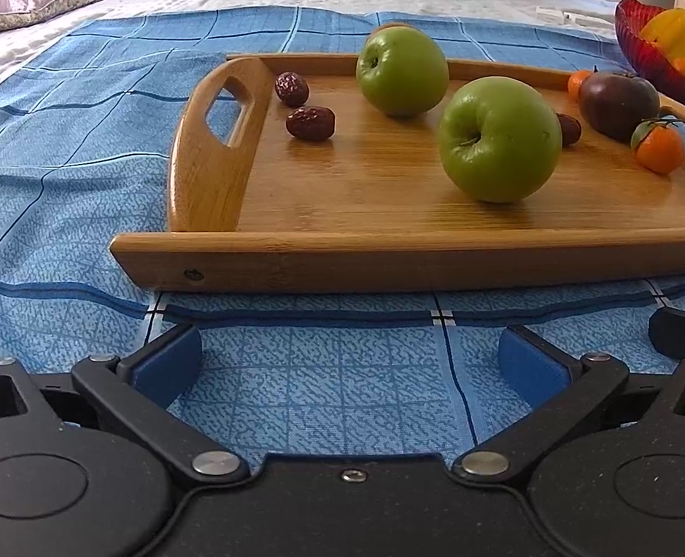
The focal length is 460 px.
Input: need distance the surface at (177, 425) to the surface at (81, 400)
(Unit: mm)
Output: Measured point to point, the surface at (177, 425) and the surface at (81, 400) are 31 mm apart.
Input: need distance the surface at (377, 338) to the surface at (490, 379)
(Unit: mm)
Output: Measured point to point, the surface at (377, 338) and the surface at (490, 379) are 41 mm apart.
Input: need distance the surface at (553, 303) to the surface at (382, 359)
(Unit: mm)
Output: Measured point to point, the surface at (553, 303) and the surface at (382, 359) are 76 mm apart.
